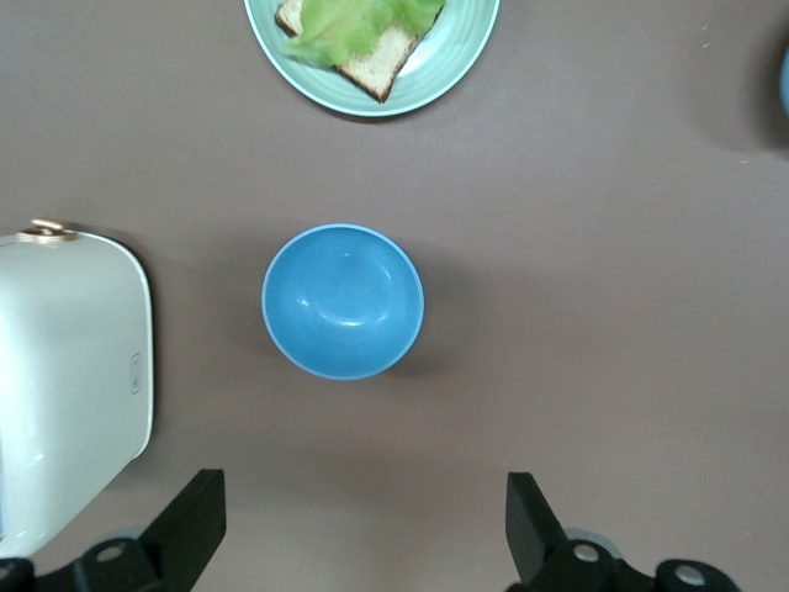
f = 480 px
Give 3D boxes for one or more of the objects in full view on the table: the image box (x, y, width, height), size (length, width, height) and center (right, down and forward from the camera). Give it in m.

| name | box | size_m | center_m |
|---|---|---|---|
| blue bowl | [261, 224, 163, 156] | [0.133, 0.129, 0.051] | [-0.043, 0.002, 0.427] |

